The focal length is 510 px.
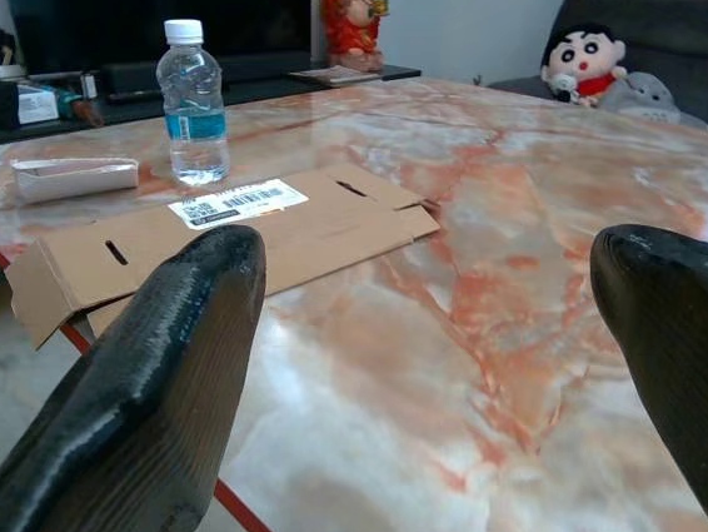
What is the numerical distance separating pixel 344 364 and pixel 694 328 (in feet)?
0.671

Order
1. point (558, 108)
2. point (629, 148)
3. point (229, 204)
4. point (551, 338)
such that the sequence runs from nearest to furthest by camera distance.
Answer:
point (551, 338), point (229, 204), point (629, 148), point (558, 108)

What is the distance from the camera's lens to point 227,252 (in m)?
0.081

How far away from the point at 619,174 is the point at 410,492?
1.538 ft

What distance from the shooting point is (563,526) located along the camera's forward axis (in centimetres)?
19.2

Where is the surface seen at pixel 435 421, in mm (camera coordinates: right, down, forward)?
(38, 71, 233)

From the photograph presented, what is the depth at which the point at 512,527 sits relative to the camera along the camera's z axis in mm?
191

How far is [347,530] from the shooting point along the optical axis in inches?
7.38

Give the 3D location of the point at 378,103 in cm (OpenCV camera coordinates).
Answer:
(3.8, -25.4, 78.5)

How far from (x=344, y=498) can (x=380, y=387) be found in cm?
6.3

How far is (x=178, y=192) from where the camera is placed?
0.445m

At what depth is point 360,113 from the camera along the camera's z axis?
2.373ft

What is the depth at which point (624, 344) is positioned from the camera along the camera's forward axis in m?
0.091

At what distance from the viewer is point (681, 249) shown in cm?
7.6

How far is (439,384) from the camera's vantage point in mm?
254

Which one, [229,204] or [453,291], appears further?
[229,204]

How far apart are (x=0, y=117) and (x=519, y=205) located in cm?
106.5

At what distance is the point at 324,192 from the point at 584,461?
10.96 inches

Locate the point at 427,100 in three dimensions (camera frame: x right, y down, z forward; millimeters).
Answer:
(118, -269, 817)

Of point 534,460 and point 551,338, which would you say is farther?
point 551,338

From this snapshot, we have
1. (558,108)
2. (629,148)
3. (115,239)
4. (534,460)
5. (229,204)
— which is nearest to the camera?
(534,460)

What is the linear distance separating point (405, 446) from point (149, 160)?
0.415 metres

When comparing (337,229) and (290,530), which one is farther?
(337,229)
